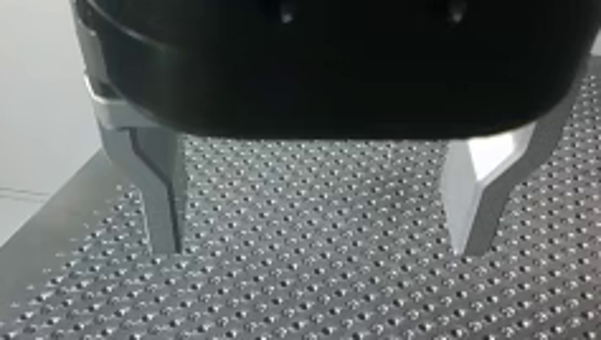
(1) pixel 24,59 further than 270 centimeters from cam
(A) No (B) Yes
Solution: A
